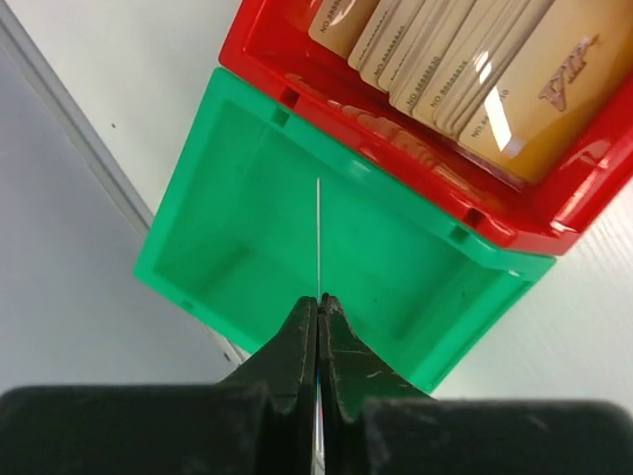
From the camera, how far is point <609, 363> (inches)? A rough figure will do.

Around 11 inches.

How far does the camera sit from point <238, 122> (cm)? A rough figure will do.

Around 22 centimetres.

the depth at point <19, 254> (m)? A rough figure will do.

Around 0.30 metres.

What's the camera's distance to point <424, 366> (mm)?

Around 252 millimetres.

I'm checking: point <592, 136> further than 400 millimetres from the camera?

No.

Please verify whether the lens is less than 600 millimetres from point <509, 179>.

Yes.

